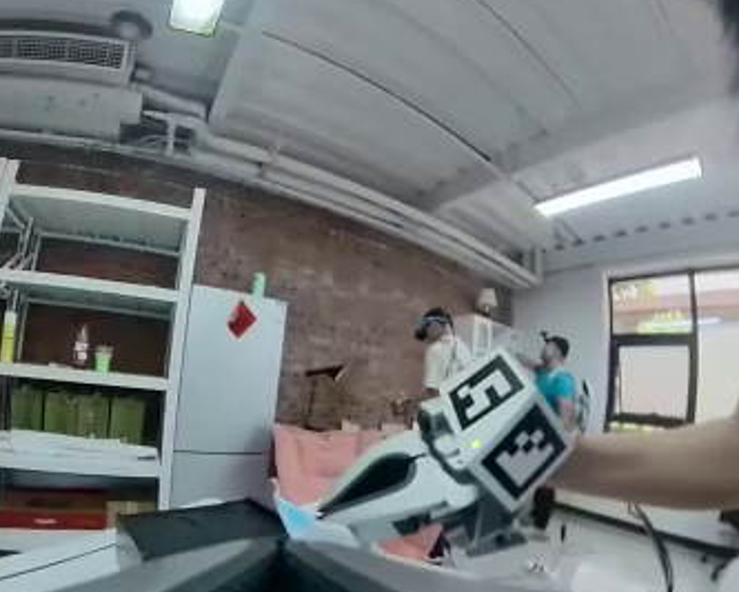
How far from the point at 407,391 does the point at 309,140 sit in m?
2.372

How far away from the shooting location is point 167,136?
1895 millimetres

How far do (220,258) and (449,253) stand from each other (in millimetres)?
2333

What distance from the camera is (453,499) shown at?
21.2cm

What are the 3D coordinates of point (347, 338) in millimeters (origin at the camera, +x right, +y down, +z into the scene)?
(-181, 355, 2880)

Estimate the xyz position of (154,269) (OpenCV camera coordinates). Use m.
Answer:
(-1.413, -0.240, 1.969)

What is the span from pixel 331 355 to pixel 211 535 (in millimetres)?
2410

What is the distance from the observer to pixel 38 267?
4.891ft

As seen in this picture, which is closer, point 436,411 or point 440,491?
point 440,491

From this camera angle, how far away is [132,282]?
1.859 m

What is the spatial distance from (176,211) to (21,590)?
169.0cm

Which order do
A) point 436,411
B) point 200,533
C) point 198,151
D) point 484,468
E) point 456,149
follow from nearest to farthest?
point 484,468 → point 436,411 → point 200,533 → point 198,151 → point 456,149

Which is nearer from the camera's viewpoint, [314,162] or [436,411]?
[436,411]

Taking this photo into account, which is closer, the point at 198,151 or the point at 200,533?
the point at 200,533

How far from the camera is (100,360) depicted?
48.19 inches

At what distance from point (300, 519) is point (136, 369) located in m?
2.116

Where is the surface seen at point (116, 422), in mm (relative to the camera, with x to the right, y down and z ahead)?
(-1302, 626, 1321)

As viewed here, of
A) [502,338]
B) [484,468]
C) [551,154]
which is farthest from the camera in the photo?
[502,338]

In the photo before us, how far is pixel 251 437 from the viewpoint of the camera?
5.203 feet

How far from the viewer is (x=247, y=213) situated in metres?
2.508

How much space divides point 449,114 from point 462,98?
0.167 metres

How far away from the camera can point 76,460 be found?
1.006 meters

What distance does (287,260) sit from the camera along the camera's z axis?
2.644 meters
